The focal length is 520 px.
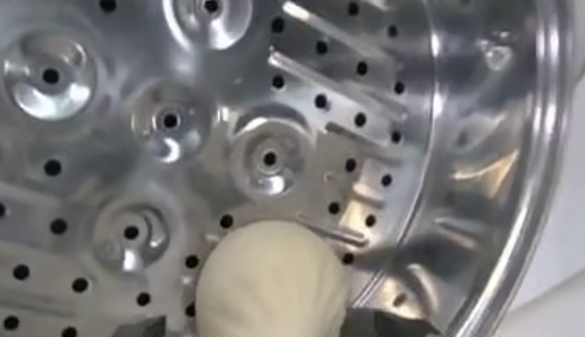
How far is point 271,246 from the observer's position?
241 mm

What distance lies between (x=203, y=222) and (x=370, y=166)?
89 mm

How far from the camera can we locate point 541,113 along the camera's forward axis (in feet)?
0.74

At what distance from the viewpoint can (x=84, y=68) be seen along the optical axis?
8.07 inches

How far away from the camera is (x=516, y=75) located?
23.2 centimetres

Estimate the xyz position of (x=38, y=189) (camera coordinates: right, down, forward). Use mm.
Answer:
(-104, 8, 204)

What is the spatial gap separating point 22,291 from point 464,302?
19.3 centimetres

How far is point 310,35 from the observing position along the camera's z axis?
0.25 m

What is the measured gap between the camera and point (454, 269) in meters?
0.25

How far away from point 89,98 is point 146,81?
2.4 cm

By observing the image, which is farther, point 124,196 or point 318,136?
point 318,136

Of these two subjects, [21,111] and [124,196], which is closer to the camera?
[21,111]

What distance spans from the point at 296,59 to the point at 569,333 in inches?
17.55

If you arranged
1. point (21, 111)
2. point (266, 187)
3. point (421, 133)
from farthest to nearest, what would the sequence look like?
point (421, 133), point (266, 187), point (21, 111)

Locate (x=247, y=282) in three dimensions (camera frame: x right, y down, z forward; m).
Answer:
(-0.021, 0.052, 0.235)

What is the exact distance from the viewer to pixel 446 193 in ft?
0.86

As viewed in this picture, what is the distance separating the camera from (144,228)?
0.23 meters

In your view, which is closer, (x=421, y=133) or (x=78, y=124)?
(x=78, y=124)

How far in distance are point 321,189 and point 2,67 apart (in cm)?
14.9

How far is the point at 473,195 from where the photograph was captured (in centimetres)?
25.0

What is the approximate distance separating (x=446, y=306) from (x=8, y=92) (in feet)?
0.68

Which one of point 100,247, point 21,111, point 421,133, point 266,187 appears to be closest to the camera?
point 21,111

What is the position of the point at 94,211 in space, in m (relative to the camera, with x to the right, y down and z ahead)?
(-0.085, 0.018, 0.216)
